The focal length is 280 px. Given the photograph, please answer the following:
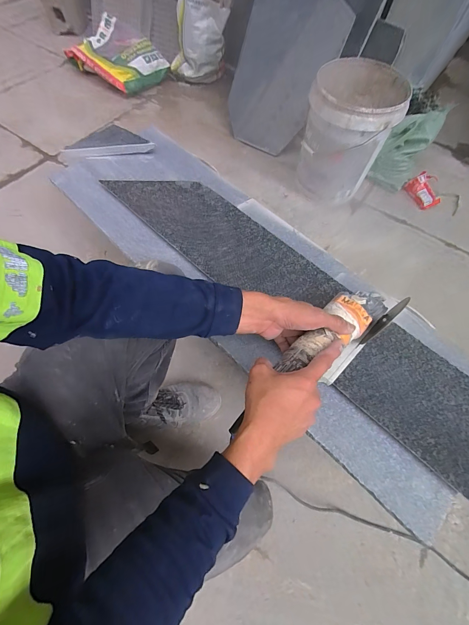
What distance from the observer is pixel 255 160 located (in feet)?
4.26

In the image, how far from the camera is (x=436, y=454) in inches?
17.02

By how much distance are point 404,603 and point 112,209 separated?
1.11m

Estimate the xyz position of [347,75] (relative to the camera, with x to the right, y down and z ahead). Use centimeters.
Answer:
(41.1, -85.9, 102.5)

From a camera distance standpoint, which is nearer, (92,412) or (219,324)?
(219,324)

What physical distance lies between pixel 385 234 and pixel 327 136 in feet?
1.46

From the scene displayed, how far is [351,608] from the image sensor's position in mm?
630

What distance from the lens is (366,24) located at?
1085 mm

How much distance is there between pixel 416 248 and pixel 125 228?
3.659ft

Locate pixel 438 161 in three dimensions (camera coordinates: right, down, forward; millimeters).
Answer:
(1055, -780, 1460)

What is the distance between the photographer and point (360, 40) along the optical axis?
3.674ft

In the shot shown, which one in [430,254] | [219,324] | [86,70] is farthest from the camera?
[86,70]

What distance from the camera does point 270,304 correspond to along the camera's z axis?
39.0 centimetres

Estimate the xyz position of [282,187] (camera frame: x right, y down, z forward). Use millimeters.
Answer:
(211, -549, 1239)

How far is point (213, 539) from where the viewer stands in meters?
0.26

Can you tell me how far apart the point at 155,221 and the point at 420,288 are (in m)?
1.00

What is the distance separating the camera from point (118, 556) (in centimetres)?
26.1

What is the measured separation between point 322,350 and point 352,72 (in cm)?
115.4

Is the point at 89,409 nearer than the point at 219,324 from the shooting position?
No

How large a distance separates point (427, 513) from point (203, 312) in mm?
437

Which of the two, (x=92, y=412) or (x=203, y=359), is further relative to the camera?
(x=203, y=359)

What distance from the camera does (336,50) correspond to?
125.6cm

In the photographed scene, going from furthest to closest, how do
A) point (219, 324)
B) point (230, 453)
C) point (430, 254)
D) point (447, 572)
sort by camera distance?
point (430, 254) > point (447, 572) > point (219, 324) > point (230, 453)
